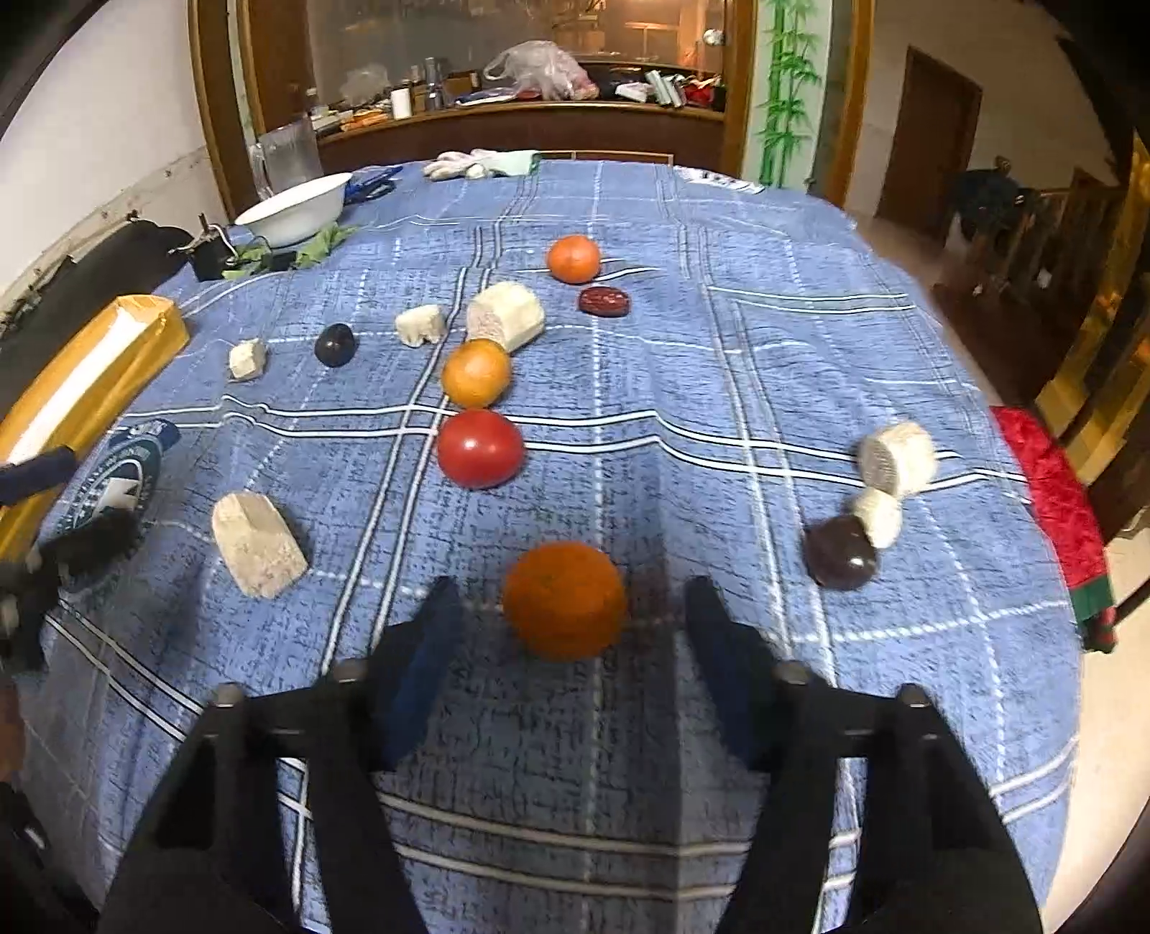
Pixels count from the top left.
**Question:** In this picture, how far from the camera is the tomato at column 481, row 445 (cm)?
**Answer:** approximately 15.5 centimeters

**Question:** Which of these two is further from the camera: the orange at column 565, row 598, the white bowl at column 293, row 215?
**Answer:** the white bowl

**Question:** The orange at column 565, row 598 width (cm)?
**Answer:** approximately 3.2 centimeters

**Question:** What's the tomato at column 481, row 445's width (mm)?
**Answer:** approximately 32 millimeters

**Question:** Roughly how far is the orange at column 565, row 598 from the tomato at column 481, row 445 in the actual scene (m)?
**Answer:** approximately 0.067 meters

